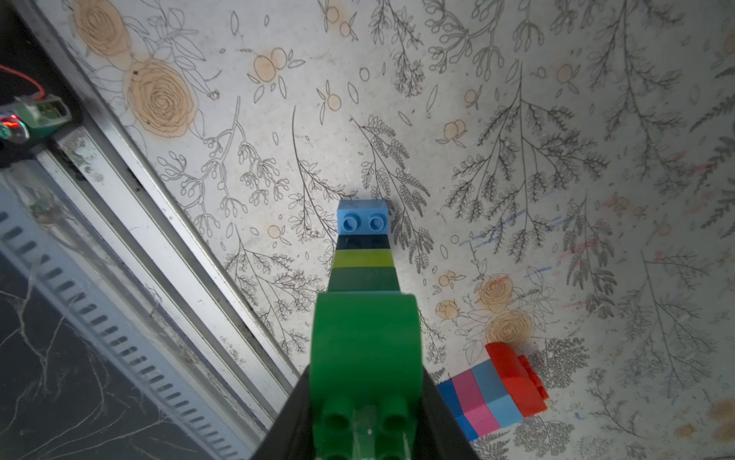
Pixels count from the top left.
The distance from the camera to the point at column 129, row 166 comes out to 165 millimetres.
The photo places the point at column 505, row 392 at a depth of 198 millimetres.
From the camera's viewpoint, the farther of the point at column 415, row 26 and the point at column 229, row 398 is the point at column 229, row 398.
Looking at the point at column 139, row 391 and the point at column 221, row 196, what sits nearer the lens is the point at column 221, row 196.
In camera coordinates, the point at column 493, row 298 has a depth of 204 millimetres.
